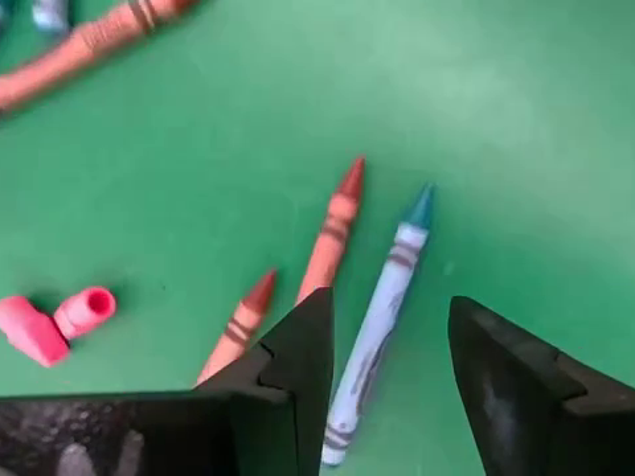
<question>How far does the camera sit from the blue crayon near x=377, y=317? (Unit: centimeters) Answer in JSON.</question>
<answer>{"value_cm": 12.5}</answer>
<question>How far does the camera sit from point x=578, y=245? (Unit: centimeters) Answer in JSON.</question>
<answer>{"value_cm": 11.3}</answer>
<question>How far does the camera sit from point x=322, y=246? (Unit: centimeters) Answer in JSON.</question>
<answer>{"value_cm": 12.7}</answer>
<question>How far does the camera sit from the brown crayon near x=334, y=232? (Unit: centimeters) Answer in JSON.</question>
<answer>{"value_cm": 12.6}</answer>
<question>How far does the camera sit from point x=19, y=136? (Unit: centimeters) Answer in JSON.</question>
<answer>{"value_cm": 15.3}</answer>
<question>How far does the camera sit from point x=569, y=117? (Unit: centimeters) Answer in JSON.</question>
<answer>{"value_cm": 11.1}</answer>
